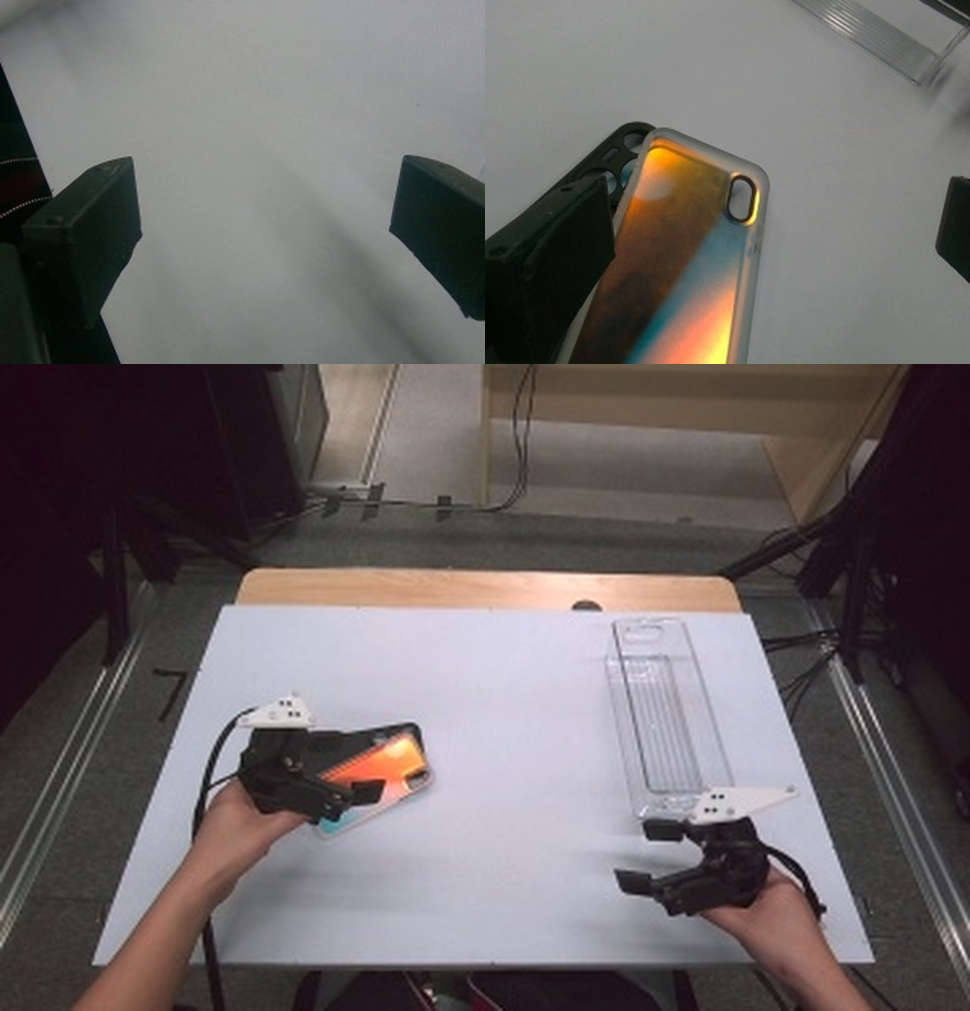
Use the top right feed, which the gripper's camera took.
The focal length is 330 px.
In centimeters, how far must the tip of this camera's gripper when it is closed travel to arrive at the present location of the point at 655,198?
8.0

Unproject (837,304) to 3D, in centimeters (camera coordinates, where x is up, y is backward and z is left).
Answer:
(-6.8, -18.1, -6.2)

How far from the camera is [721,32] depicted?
298 millimetres

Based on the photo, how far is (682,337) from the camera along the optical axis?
0.145 metres

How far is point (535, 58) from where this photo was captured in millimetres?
225

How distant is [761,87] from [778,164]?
3.07 inches

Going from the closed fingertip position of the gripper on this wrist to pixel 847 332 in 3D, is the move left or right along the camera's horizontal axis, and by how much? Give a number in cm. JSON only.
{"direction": "right", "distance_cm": 5.1}

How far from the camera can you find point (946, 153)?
28.3 cm

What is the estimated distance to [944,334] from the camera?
0.187 meters

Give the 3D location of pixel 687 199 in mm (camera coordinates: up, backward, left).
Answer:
(-9, -177, 21)

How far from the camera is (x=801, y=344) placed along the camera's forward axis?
0.164 metres

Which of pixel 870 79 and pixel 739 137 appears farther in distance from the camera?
pixel 870 79

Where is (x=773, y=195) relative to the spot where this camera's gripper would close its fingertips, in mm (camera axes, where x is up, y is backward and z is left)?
(-6, -100, -16)

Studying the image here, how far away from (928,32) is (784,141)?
0.318m

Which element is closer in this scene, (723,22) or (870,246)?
(870,246)

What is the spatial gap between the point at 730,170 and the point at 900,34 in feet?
1.097

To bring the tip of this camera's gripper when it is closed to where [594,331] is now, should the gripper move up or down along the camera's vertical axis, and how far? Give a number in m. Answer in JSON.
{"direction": "down", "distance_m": 0.059}

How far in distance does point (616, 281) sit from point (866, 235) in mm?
155

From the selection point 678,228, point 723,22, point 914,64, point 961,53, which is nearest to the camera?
point 678,228

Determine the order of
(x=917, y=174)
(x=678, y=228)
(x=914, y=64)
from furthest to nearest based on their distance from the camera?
(x=914, y=64) > (x=917, y=174) > (x=678, y=228)

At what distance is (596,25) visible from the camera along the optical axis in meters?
0.260

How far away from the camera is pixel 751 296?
0.559ft

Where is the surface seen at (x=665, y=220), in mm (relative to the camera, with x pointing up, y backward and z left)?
(-20, -169, 31)

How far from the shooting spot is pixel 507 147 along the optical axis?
18.4 cm

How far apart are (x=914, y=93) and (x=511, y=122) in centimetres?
34.5

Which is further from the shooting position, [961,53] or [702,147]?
[961,53]

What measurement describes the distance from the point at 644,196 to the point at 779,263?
0.273 ft
